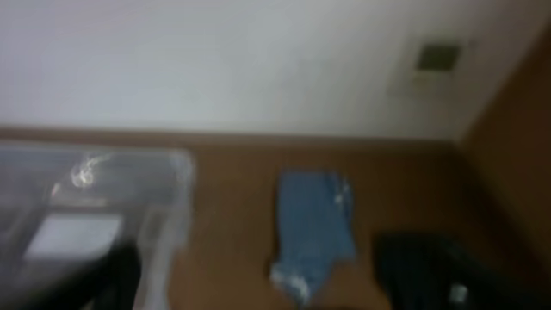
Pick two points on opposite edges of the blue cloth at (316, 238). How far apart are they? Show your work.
True span ≈ 13.7 cm
Edges: (279, 235), (353, 242)
Span in the image = sqrt((353 - 279)^2 + (242 - 235)^2) = 74 px
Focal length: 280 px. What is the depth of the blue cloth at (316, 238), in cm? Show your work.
Distance = focal length * true span / span in the image = 280 * 13.7 / 74 = 51.8 cm
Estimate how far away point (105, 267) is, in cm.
7.5
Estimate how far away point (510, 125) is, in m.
0.597
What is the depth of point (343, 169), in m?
0.660
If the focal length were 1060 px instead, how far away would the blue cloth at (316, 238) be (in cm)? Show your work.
Distance = focal length * true span / span in the image = 1060 * 13.7 / 74 = 196.2 cm
